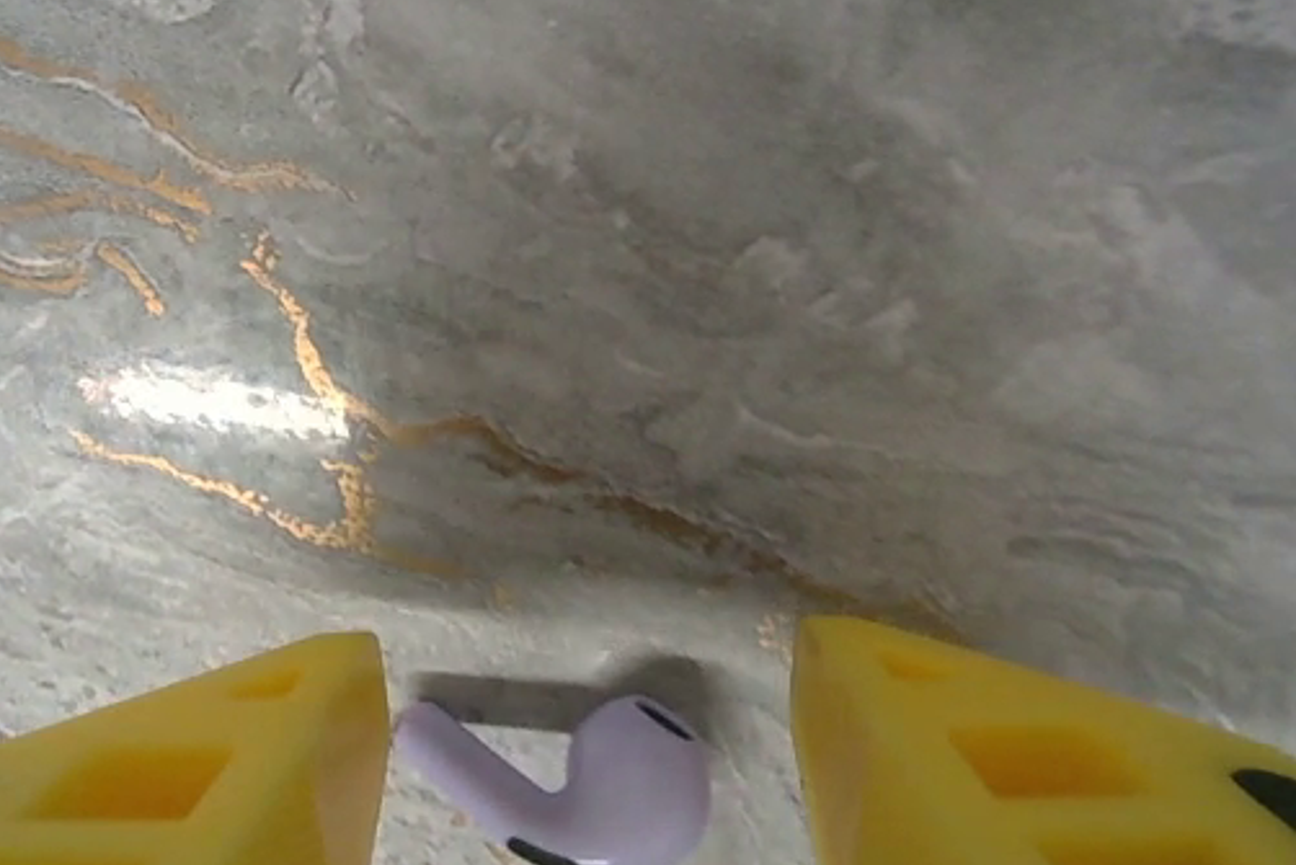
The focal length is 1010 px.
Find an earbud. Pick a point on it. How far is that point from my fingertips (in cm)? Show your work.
Where the fingertips would meet: at (588, 671), depth ≈ 9.4 cm
Earbud: at (628, 817), depth ≈ 9.7 cm
Forward = object depth − fingertip depth = 9.7 − 9.4 = 0.3 cm
Right of the fingertips ≈ 0.4 cm
Down from the fingertips ≈ 1.5 cm
Straight-line distance = √(forward² + right² + down²) = √(0.3² + 0.4² + 1.5²) = 1.6 cm
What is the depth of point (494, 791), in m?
0.101
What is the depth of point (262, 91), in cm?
8.9
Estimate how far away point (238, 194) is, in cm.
9.2
